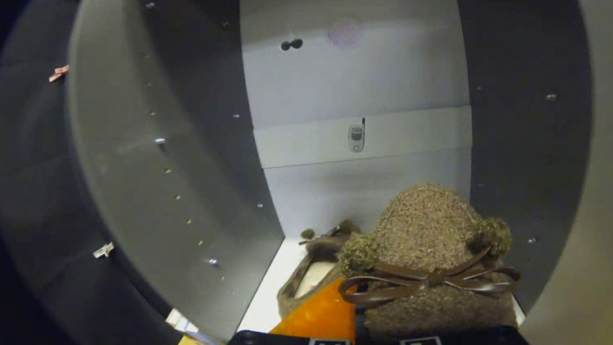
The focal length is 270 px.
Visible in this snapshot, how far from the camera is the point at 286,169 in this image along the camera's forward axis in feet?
1.39

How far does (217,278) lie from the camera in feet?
0.92

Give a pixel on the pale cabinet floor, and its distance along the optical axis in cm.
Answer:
(265, 307), 30.3 cm

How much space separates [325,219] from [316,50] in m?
0.31

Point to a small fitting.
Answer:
(356, 137)

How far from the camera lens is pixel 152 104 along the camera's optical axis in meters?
0.22

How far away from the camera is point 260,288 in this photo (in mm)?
352

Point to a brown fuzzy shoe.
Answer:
(429, 242)

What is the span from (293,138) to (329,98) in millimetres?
86

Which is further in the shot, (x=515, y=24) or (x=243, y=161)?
(x=243, y=161)

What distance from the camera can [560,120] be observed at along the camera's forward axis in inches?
4.81

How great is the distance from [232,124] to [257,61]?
0.379 ft

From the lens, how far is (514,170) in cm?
21.3

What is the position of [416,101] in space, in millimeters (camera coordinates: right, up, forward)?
(148, 113, 334)

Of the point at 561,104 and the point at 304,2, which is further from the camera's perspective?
the point at 304,2

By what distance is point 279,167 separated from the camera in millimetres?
427

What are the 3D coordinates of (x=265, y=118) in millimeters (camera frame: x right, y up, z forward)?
(-64, 92, 399)

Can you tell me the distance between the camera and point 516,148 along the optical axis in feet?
0.66

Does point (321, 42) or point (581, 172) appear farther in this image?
point (321, 42)

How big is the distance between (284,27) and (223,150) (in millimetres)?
214

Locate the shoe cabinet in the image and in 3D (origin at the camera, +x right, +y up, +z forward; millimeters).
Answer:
(355, 62), at (60, 172, 334)
